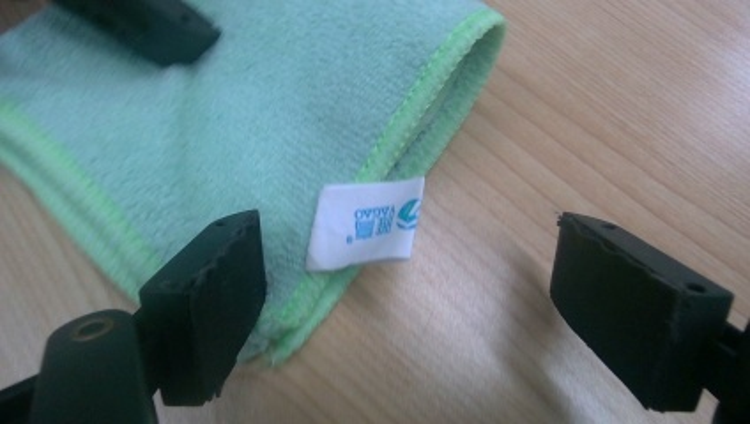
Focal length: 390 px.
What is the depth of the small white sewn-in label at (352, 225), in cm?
9.8
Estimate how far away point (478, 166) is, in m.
0.123
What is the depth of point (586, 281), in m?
0.079
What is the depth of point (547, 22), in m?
0.150
